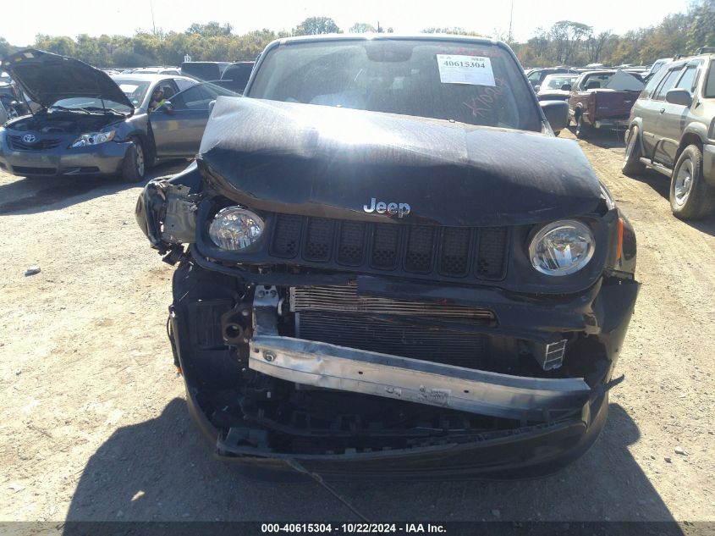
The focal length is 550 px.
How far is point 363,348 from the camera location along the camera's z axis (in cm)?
233

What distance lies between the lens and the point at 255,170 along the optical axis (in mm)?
2217

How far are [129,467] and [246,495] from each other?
25.3 inches

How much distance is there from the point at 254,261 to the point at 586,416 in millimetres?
1430

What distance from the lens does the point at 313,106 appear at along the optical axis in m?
2.97

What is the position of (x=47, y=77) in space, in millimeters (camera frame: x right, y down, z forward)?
(-4607, -2832, 8156)

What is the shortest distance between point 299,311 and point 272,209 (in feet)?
1.43

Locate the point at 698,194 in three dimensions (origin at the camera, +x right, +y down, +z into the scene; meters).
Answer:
(4.26, -0.92, 6.85)

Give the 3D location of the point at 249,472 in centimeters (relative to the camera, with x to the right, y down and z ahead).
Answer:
(-45, 84, 226)

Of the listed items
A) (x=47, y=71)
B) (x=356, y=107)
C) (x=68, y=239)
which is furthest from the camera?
(x=47, y=71)

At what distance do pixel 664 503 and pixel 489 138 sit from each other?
1.89 meters

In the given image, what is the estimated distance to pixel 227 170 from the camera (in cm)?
223

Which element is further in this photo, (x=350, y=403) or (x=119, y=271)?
(x=119, y=271)

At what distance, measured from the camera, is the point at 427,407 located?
2.29m

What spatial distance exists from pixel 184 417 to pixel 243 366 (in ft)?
3.05

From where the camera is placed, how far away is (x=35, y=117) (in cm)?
898

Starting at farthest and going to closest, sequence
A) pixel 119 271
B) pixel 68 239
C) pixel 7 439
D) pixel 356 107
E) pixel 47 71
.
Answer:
1. pixel 47 71
2. pixel 68 239
3. pixel 119 271
4. pixel 356 107
5. pixel 7 439

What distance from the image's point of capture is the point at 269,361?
2.08 m

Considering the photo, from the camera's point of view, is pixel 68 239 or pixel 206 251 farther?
pixel 68 239

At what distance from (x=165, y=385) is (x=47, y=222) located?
474 cm

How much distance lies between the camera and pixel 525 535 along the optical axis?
2365mm

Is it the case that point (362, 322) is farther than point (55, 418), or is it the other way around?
point (55, 418)

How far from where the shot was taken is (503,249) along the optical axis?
7.22 feet
